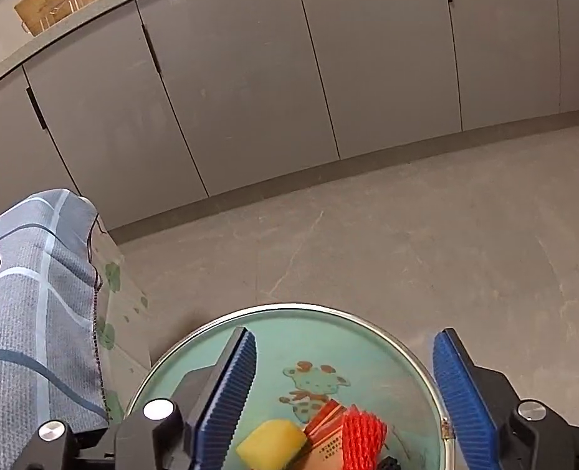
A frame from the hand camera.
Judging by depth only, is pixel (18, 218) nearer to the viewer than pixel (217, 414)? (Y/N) N
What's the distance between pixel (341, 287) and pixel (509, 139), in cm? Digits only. 82.3
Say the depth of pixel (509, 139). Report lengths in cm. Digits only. 113.2
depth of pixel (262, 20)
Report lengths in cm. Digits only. 89.9
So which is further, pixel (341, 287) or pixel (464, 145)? pixel (464, 145)
